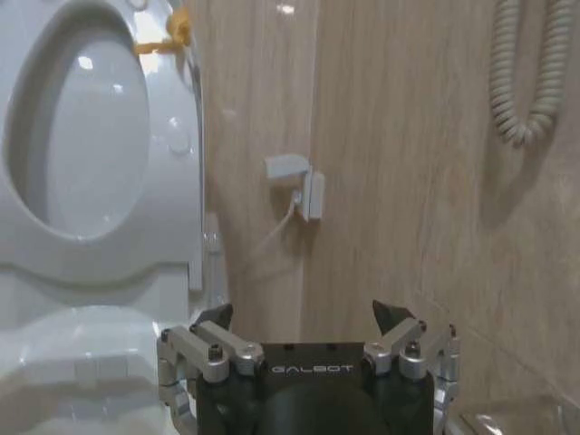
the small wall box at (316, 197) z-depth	30.4 inches
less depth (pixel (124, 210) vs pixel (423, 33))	pixel (423, 33)
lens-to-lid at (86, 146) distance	20.1 inches
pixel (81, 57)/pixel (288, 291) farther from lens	pixel (288, 291)
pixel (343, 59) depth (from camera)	27.9 inches
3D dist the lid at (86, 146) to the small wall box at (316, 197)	19.7 inches
